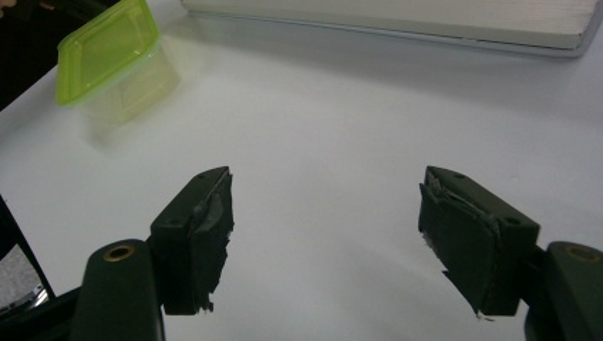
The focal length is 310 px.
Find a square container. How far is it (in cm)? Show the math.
Position in the image: (115, 76)
Endpoints: (59, 101), (158, 39)
Apparent size = sqrt((158 - 59)^2 + (101 - 39)^2) = 117 px
True size ≈ 10.9 cm
Depth = focal length * true size / apparent size = 310 * 10.9 / 117 = 28.9 cm
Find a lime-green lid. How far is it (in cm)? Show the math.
Position in the image: (93, 47)
Endpoints: (57, 81), (152, 18)
Apparent size = sqrt((152 - 57)^2 + (81 - 18)^2) = 114 px
True size ≈ 11.2 cm
Depth = focal length * true size / apparent size = 310 * 11.2 / 114 = 30.5 cm
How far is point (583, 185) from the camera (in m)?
0.144
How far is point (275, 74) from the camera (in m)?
0.264
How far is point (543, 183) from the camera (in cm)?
15.0
